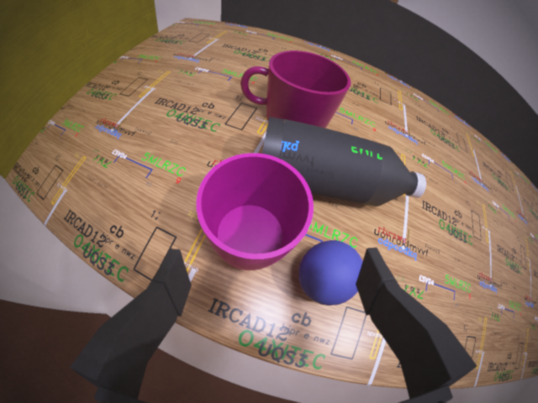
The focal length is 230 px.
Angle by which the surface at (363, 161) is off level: 24 degrees
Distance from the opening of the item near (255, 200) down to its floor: 7.3 cm
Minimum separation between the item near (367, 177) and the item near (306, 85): 1.8 cm
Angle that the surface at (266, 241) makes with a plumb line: 90 degrees
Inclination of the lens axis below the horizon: 62 degrees
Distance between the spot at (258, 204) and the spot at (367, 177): 10.8 cm
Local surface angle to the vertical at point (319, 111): 4 degrees
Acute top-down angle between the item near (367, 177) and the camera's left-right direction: 8 degrees
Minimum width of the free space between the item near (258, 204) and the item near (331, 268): 1.4 cm
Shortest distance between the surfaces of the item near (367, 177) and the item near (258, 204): 0.7 cm
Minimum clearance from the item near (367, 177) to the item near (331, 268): 4.7 cm
